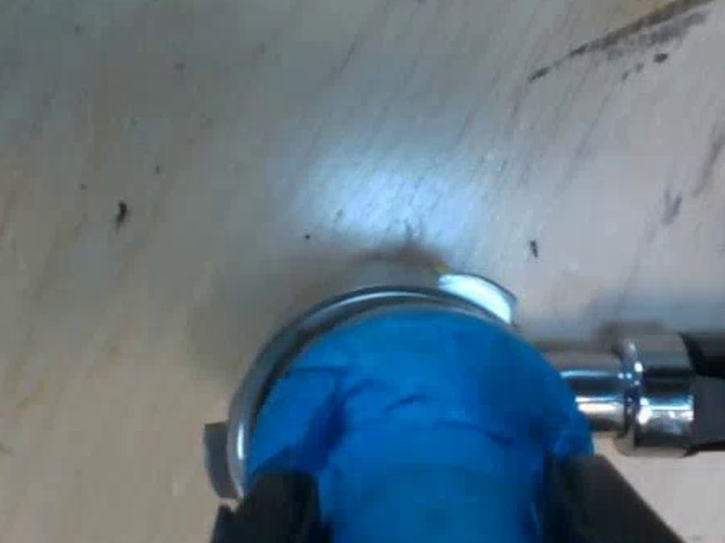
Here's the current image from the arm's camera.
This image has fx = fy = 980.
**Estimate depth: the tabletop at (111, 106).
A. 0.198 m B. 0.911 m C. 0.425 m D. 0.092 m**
A.

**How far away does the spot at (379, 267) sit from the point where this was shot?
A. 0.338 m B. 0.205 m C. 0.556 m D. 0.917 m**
B.

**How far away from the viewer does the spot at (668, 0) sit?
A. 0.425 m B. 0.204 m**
B.

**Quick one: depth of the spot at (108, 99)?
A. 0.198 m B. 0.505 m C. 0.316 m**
A.

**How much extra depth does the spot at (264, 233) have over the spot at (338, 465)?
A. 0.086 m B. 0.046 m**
A.

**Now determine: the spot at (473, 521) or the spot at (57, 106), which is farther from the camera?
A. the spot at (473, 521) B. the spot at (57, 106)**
B.

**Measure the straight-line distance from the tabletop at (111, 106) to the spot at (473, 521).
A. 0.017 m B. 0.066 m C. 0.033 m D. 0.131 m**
D.

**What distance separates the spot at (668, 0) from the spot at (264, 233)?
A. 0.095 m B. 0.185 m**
A.

